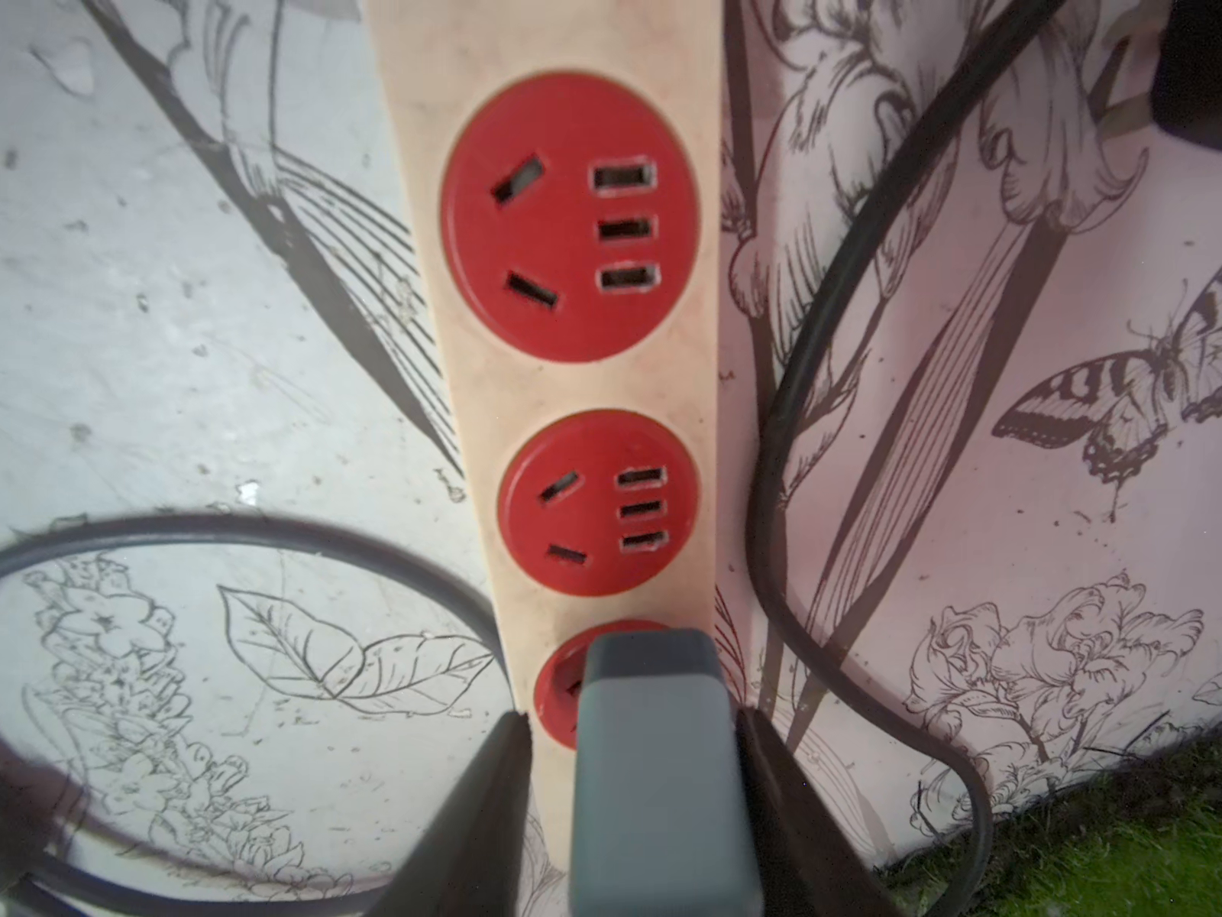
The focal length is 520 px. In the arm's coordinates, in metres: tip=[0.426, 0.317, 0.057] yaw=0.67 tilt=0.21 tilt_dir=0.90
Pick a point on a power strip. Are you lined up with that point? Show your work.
Power strip: at (554, 106)
Where the gripper would land: (597, 576)
Error right in the picture ~ -0.008 m
Error up in the picture ~ 0.096 m
Picture right, in the arm's axes = (cos(yaw), sin(yaw)) = (cos(0.67), sin(0.67)) = (0.784, 0.621)
Picture up, in the arm's axes = (-sin(yaw), cos(yaw)) = (-0.621, 0.784)
Move = error right * picture right + error up * picture up = -0.008 * (0.784, 0.621) + 0.096 * (-0.621, 0.784) = (-0.066, 0.070) m
Target = tip + move = (0.426, 0.317) + (-0.066, 0.070) = (0.360, 0.387) m
Distance to move = sqrt((-0.066)**2 + 0.070**2) = 0.096 m
Lined up (within 0.02 m)? 0.096 >= 0.02, so no
